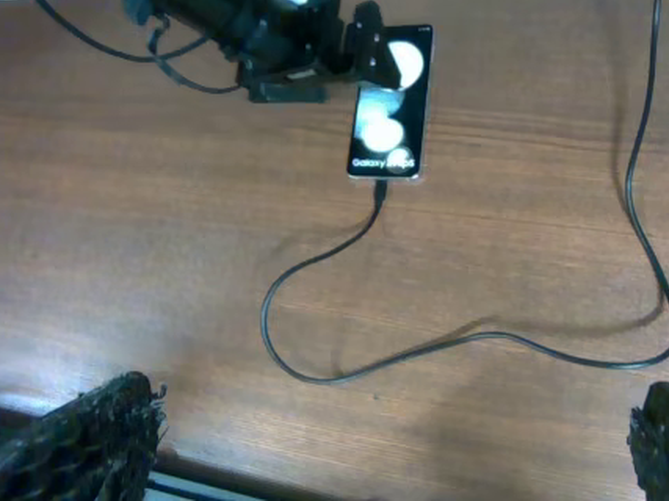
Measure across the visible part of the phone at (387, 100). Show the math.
Actual size ~ 7.2 cm
Edges: (357, 98), (428, 105)
Size in the image = sqrt((428 - 357)**2 + (105 - 98)**2) = 71 px
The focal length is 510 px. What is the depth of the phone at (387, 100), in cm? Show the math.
Distance = focal length * actual size / size in the image = 510 * 7.2 / 71 = 51.7 cm
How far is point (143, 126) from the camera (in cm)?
56.5
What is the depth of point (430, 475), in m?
0.394
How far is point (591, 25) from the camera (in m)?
0.479
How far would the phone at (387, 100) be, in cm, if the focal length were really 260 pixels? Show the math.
Distance = focal length * actual size / size in the image = 260 * 7.2 / 71 = 26.4 cm
